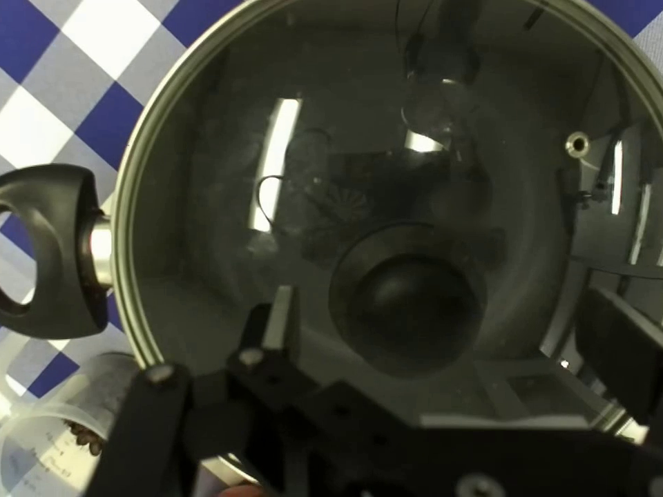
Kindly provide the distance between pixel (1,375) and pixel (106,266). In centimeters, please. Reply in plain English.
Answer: Pixel (1,375) and pixel (106,266) sit about 11.3 cm from each other.
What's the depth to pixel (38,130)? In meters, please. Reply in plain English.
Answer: In this image, the depth of pixel (38,130) is roughly 0.320 m.
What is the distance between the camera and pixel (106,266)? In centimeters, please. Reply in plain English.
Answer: In camera coordinates, pixel (106,266) has a depth of 22.5 cm.
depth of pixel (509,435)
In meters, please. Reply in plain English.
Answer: The depth of pixel (509,435) is 0.094 m.
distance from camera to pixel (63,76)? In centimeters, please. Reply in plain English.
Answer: Seen from the camera, pixel (63,76) lies at a depth of 31.1 cm.
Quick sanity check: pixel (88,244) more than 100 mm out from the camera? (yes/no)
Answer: yes
